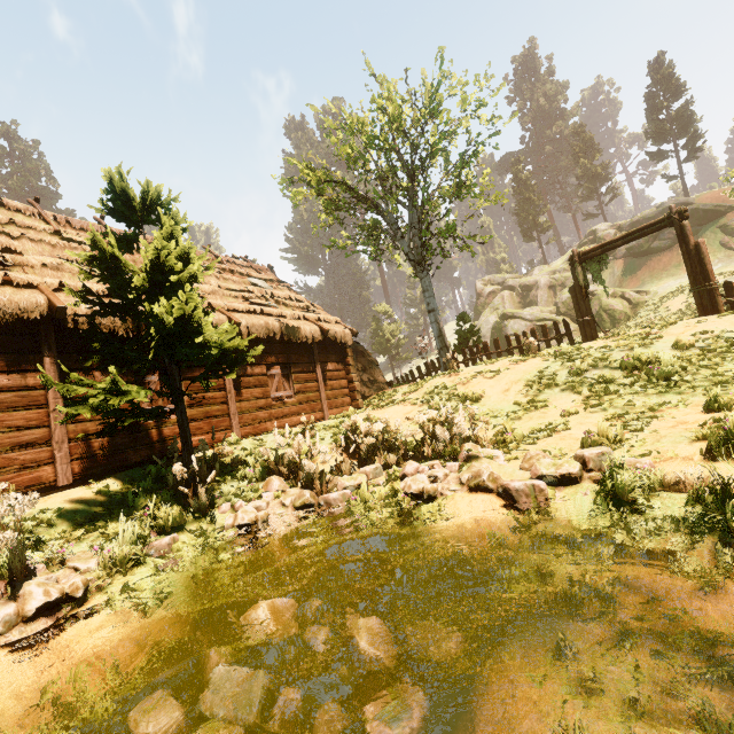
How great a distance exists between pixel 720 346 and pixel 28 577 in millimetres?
13686

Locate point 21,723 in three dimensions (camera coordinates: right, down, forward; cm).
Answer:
(-262, 270, 278)

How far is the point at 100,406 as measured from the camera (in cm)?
623

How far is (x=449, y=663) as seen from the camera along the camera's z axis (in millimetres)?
2840

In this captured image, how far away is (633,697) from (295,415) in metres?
11.1

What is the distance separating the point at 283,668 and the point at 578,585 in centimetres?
261

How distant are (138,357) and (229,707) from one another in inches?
246

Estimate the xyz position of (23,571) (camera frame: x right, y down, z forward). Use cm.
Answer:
(-365, 217, 390)

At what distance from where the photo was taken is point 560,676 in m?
2.46

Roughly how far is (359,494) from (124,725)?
13.0ft

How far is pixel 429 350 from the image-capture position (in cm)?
7650

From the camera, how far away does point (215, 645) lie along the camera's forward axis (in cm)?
334

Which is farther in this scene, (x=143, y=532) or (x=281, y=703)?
(x=143, y=532)

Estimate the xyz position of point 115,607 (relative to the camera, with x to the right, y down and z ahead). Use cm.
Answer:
(-275, 263, 402)

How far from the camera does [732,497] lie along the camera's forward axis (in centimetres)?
326

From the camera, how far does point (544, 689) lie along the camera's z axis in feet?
7.79

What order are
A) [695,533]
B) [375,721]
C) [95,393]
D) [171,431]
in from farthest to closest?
[171,431]
[95,393]
[695,533]
[375,721]

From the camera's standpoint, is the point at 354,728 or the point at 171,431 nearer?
the point at 354,728

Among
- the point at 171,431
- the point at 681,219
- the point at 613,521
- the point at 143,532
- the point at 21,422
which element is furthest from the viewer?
the point at 681,219

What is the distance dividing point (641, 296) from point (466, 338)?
2154 centimetres

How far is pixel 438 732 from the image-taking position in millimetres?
2449

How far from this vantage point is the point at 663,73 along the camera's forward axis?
39.6 m

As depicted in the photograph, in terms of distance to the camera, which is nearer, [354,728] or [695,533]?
[354,728]
